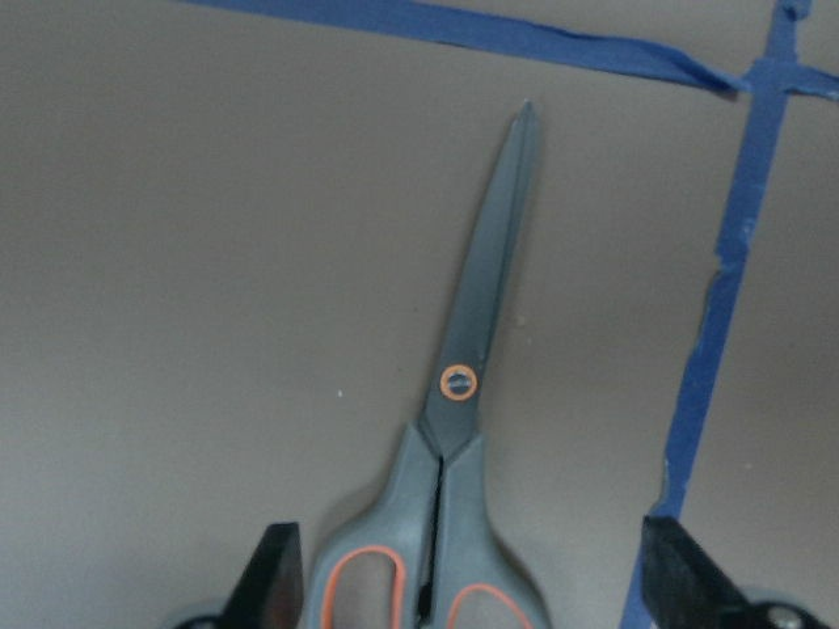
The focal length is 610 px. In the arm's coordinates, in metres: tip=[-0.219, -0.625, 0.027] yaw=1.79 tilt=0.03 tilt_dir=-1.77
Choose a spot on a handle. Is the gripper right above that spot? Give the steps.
Handle: at (395, 530)
Spot straight below the gripper: (465, 503)
Offset right in the picture ≈ -0.021 m
Offset up in the picture ≈ -0.008 m
Picture right, in the arm's axes = (cos(yaw), sin(yaw)) = (cos(1.79), sin(1.79)) = (-0.217, 0.976)
Picture up, in the arm's axes = (-sin(yaw), cos(yaw)) = (-0.976, -0.217)
Move = offset right × picture right + offset up × picture up = -0.021 × (-0.217, 0.976) + (-0.008) × (-0.976, -0.217) = (0.012, -0.019) m
Goal = tip + move = (-0.219, -0.625) + (0.012, -0.019) = (-0.207, -0.644) m
Length of the move = √(0.012² + (-0.019)²) = 0.022 m
Lined up (within 0.02 m)? 0.022 ≥ 0.02, so no
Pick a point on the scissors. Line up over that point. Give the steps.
Scissors: at (426, 523)
Spot straight below the gripper: (465, 503)
Offset right in the picture ≈ -0.012 m
Offset up in the picture ≈ -0.007 m
Picture right, in the arm's axes = (cos(yaw), sin(yaw)) = (cos(1.79), sin(1.79)) = (-0.217, 0.976)
Picture up, in the arm's axes = (-sin(yaw), cos(yaw)) = (-0.976, -0.217)
Move = offset right × picture right + offset up × picture up = -0.012 × (-0.217, 0.976) + (-0.007) × (-0.976, -0.217) = (0.009, -0.010) m
Goal = tip + move = (-0.219, -0.625) + (0.009, -0.010) = (-0.210, -0.635) m
Length of the move = √(0.009² + (-0.010)²) = 0.013 m
Lined up to begin with (within 0.02 m)? 0.013 < 0.02, so yes
